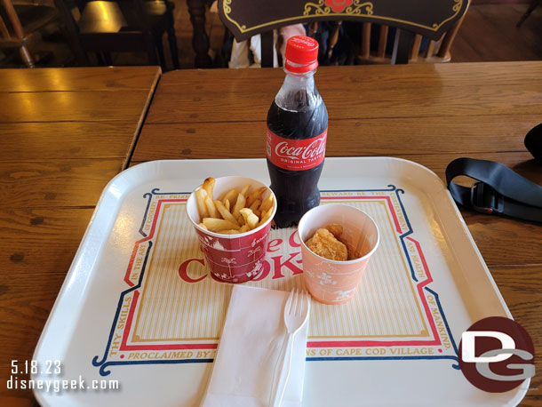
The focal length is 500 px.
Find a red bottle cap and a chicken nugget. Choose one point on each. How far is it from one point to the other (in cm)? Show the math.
Red bottle cap: pixel (301, 54), depth: about 45.4 cm
Chicken nugget: pixel (327, 245), depth: about 48.8 cm
Gap in the image plane: about 17.7 cm
Depth gap = 48.8 - 45.4 = 3.4 cm
Total distance = sqrt(gap in the image plane^2 + depth gap^2) = sqrt(17.7^2 + 3.4^2) = 18.0 cm
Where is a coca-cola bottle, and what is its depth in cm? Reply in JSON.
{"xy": [297, 133], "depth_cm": 49.9}
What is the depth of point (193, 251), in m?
0.550
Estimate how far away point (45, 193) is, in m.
0.609
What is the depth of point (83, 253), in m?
0.528
